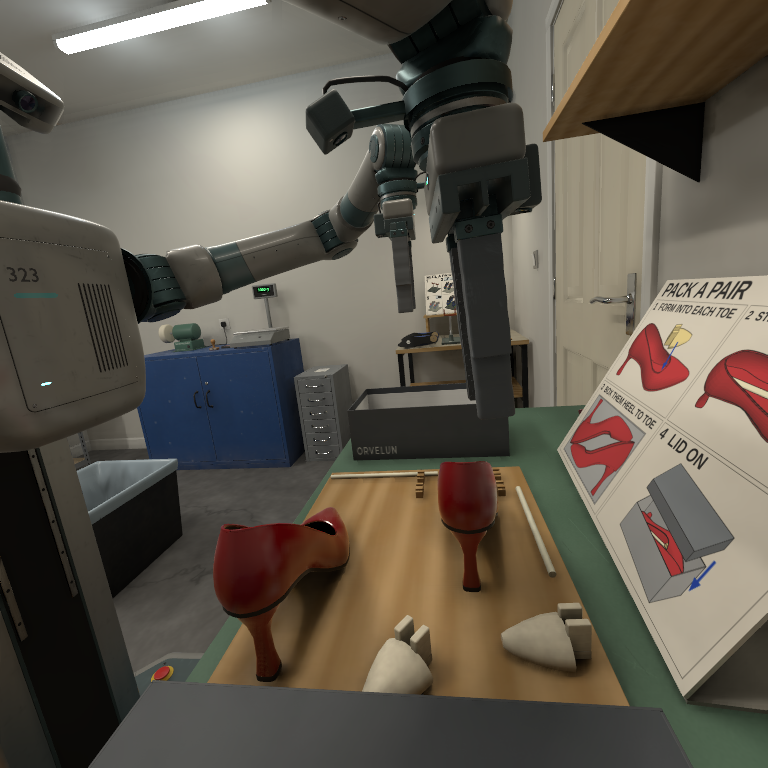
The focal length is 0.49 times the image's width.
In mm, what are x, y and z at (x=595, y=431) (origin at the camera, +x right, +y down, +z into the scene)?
(299, 67, 556)

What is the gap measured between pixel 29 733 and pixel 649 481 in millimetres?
965

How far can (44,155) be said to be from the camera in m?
3.038

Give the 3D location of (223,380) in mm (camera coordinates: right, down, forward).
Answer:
(-1089, -24, 2666)

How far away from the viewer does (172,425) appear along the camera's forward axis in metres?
2.813

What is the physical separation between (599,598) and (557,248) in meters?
1.519

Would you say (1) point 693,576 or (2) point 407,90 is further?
(1) point 693,576

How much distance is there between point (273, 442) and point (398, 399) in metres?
2.067

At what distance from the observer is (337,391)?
2.714 metres

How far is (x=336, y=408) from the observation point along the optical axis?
268.6 centimetres

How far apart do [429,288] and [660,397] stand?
7.673ft

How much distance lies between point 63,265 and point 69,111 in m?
3.416

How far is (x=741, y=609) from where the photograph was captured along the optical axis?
0.250m

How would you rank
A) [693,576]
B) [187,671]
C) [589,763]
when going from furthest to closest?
[187,671] → [693,576] → [589,763]

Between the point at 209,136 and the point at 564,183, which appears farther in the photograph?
the point at 209,136

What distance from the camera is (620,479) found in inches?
17.44

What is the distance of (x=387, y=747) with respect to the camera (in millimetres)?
189

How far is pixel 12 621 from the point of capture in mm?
604

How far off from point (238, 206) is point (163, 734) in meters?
3.209

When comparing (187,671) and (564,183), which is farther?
(564,183)

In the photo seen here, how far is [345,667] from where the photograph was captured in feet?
0.990

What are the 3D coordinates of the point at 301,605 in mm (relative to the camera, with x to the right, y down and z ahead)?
(-78, 208, 369)

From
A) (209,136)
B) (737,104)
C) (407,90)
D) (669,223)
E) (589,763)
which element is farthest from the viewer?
(209,136)
